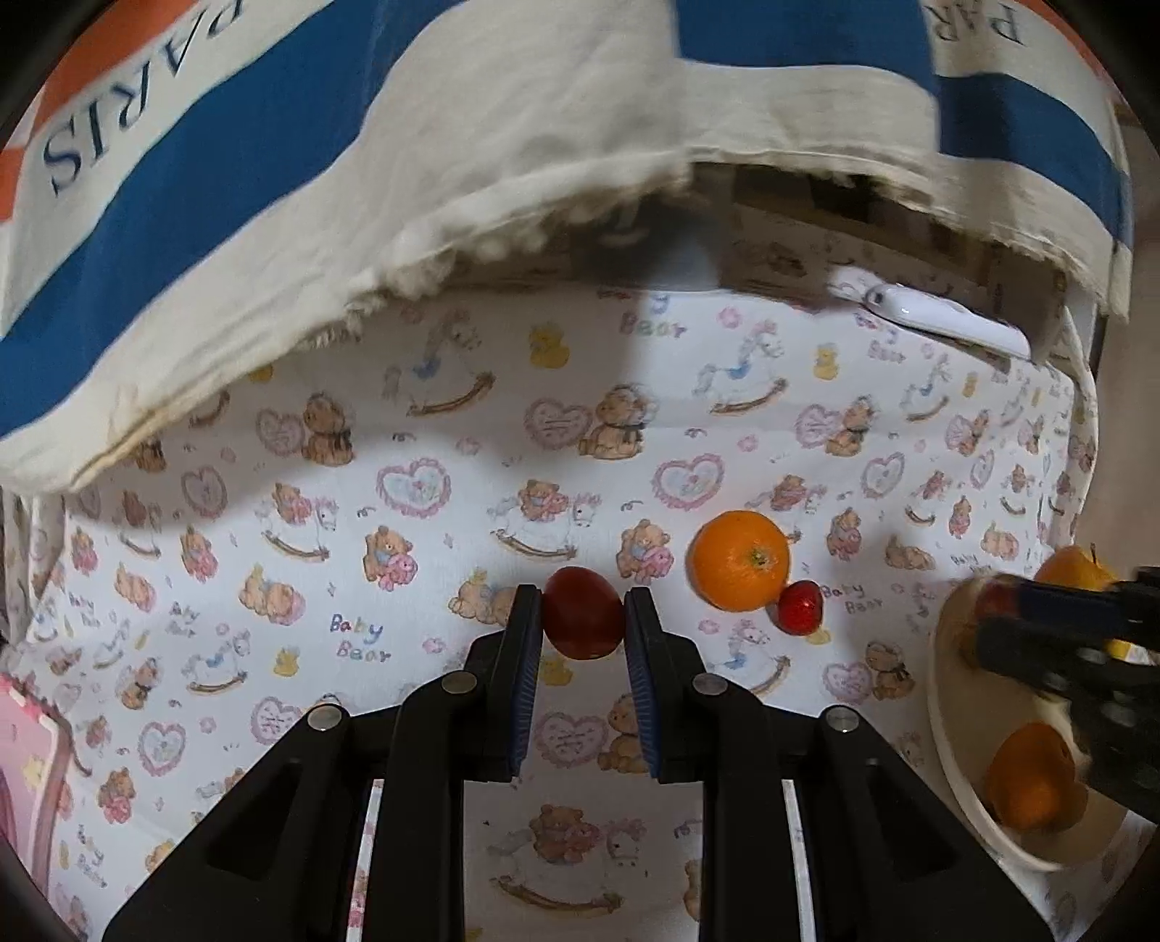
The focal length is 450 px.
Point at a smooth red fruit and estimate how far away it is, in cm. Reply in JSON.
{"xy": [581, 613], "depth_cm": 11.5}
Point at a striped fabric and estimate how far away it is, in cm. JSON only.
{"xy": [312, 171], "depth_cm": 8.2}
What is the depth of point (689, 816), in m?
0.124
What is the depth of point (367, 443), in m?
0.184
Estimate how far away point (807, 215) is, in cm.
27.2
